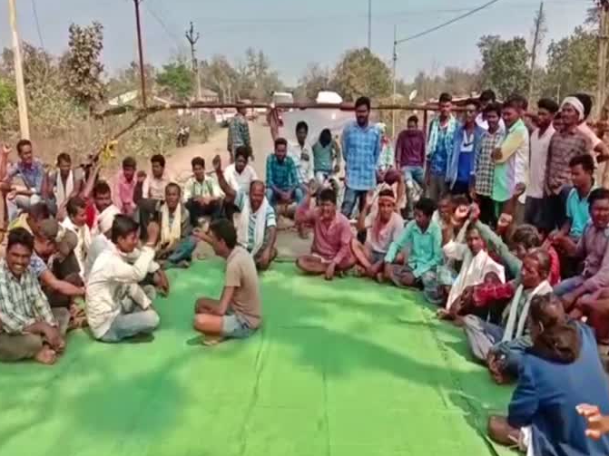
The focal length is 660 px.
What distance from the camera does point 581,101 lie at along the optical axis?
528 cm

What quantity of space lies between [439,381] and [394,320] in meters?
1.06

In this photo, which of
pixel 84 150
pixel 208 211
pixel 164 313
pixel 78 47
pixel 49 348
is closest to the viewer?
pixel 49 348

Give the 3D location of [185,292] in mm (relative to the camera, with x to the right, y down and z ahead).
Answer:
(-1017, 551, 5712)

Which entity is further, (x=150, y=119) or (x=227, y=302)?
(x=150, y=119)

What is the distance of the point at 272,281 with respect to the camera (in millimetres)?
6049

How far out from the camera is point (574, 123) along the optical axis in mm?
5298

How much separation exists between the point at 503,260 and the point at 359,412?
6.04 ft

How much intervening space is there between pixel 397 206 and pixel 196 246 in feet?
7.51

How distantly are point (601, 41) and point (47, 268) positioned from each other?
7.53 meters

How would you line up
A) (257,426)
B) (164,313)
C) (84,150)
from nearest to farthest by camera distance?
(257,426) → (164,313) → (84,150)

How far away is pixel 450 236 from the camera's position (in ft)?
18.4

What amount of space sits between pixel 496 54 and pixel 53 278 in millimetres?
28711

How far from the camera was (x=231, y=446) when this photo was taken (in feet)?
11.1

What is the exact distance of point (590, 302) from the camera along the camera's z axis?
4.26m

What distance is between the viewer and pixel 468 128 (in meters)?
6.87

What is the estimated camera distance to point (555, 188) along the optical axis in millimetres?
5534

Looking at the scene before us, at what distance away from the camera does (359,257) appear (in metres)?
6.11

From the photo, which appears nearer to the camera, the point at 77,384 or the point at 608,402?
the point at 608,402

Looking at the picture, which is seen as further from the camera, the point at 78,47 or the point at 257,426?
the point at 78,47

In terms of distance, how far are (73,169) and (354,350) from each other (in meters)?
4.38

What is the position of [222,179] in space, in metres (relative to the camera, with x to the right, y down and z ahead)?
(-0.90, -0.53, 7.31)

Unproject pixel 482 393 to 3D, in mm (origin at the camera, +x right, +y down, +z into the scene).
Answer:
(1064, 993, 3948)
